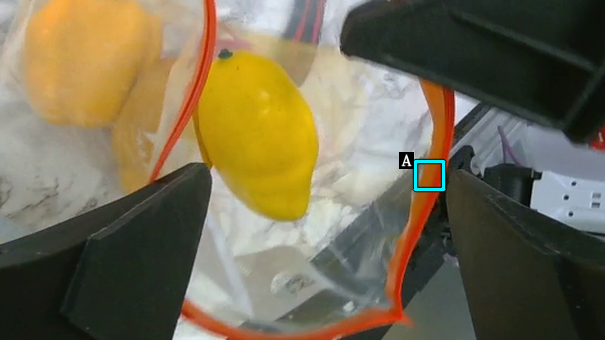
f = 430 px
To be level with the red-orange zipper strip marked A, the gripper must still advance 0.019 metres.
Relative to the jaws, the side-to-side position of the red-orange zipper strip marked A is 0.043 metres to the right.
